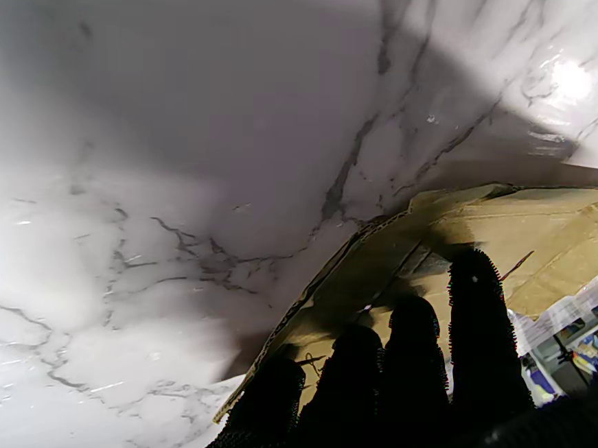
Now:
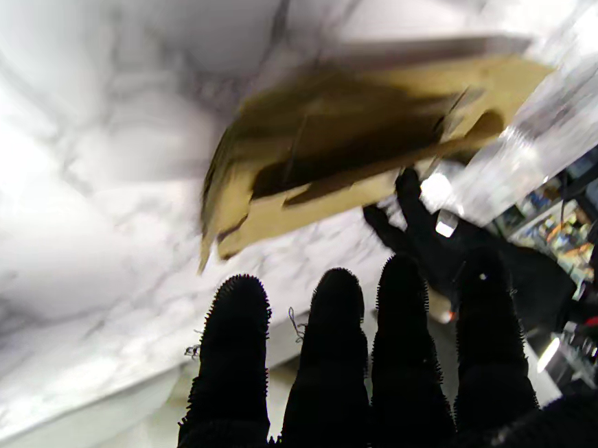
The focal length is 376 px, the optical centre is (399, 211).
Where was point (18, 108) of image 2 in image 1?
out of view
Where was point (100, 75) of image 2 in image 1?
[98, 278]
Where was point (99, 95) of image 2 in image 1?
[98, 297]
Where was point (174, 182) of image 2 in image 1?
[193, 364]
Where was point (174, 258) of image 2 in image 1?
[191, 429]
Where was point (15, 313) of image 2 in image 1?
out of view
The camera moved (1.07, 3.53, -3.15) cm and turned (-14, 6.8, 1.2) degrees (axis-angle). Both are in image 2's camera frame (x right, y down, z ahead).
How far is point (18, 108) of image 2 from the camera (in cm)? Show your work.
In image 1: out of view, so can't triangulate
Depth by eye ≈ 9.9 cm
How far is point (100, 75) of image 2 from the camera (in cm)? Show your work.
In image 1: (98, 278)
Lens distortion: small
With the camera's turn undone = (98, 278) rotated by (14, -6.8, -1.2) degrees = (24, 195)
Parallax in y = 195 − 75 = 120 px
Pixels from centre = 195 − 211 = -16 px
Depth = (focal length × move down − pixels from centre × move ahead) / parallax = (376 × 3.53 − (-16) × (-3.15)) / 120 = (1327.28 − 50.4) / 120 = 1276.88 / 120 = 10.6 cm
